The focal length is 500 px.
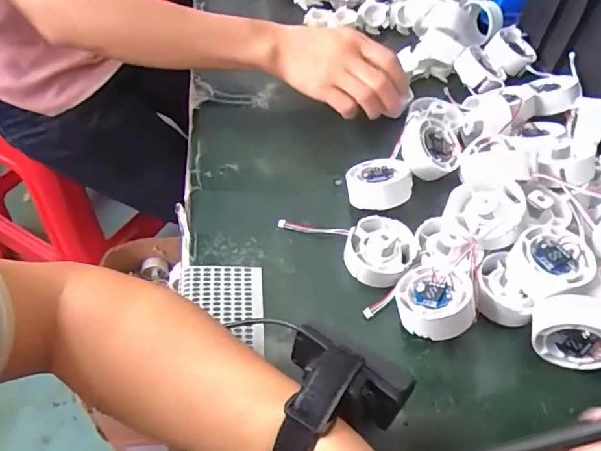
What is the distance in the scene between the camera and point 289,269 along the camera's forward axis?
0.396m

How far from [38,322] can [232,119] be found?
300 mm

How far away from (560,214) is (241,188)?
0.267 meters

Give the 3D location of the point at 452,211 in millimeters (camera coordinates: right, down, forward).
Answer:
(124, -11, 404)

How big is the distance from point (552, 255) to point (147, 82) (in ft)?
2.337

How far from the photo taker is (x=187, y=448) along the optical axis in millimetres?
279

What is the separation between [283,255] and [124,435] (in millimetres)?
631

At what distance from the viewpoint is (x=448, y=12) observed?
55.3cm

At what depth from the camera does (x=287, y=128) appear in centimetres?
55.1

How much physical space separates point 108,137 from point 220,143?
0.413 m

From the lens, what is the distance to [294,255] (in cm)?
40.5

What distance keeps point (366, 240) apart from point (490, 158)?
0.386 feet

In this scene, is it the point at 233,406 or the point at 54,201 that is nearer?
the point at 233,406

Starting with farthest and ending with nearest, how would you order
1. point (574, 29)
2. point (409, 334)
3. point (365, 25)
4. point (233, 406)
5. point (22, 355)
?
point (365, 25), point (574, 29), point (409, 334), point (22, 355), point (233, 406)

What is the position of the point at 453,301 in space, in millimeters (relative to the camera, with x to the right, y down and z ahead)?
(108, 53, 348)

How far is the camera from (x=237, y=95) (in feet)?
1.796

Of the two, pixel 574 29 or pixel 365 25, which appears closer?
pixel 574 29

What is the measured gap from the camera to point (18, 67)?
2.448ft

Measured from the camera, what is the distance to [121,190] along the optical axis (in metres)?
0.902

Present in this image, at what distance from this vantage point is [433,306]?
1.161ft

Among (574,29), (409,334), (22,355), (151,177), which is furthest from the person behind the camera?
(151,177)

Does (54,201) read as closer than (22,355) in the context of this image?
No

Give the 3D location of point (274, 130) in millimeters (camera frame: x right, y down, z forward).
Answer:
(-29, -105, 551)
